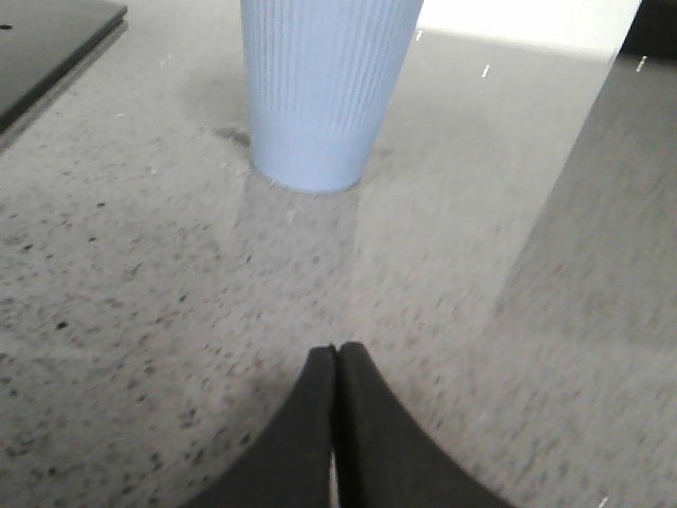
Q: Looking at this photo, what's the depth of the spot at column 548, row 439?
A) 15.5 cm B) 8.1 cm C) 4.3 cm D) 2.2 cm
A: A) 15.5 cm
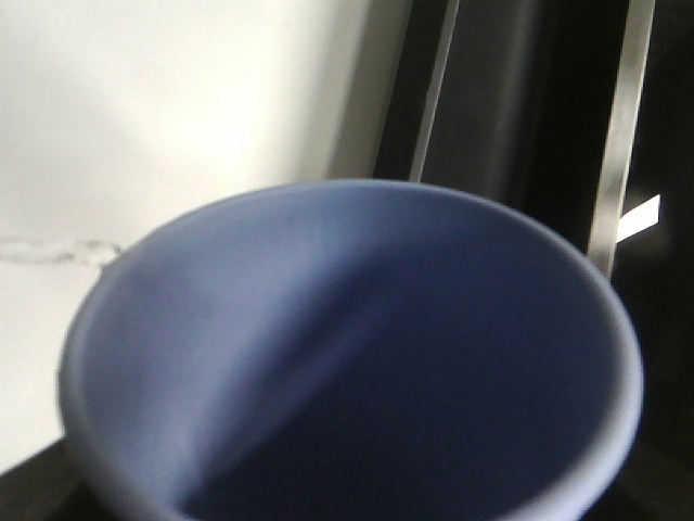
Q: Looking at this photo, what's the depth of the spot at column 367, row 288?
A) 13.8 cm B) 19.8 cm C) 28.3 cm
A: A) 13.8 cm
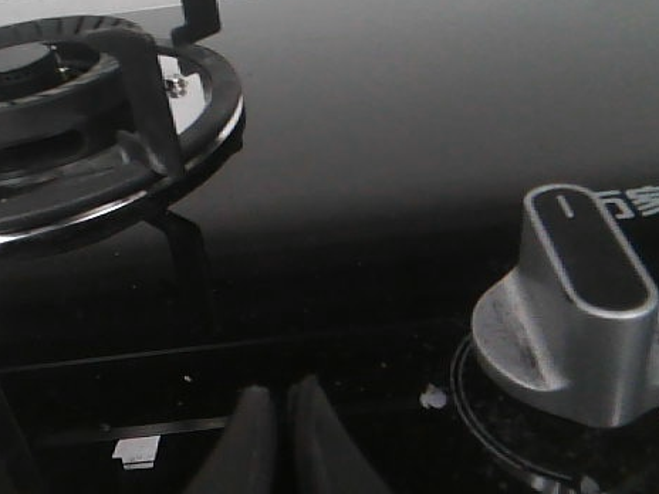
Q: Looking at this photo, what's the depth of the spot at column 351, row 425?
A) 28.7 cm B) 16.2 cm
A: B) 16.2 cm
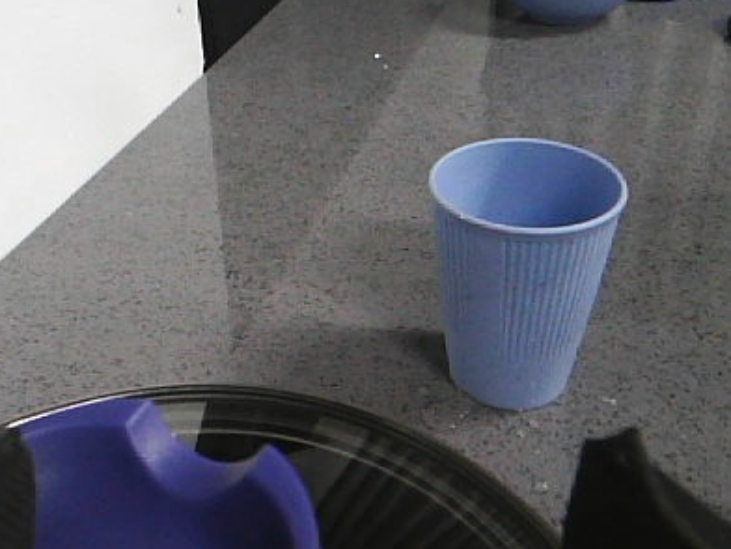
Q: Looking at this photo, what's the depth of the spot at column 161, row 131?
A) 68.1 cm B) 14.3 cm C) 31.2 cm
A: A) 68.1 cm
